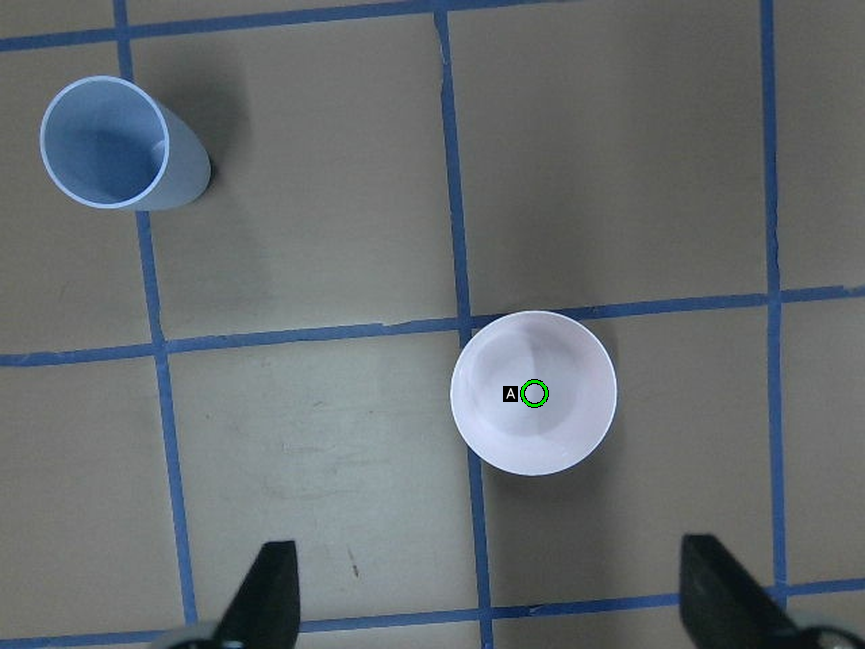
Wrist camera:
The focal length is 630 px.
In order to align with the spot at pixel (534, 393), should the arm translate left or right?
right

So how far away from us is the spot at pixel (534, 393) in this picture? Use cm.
about 48.5 centimetres

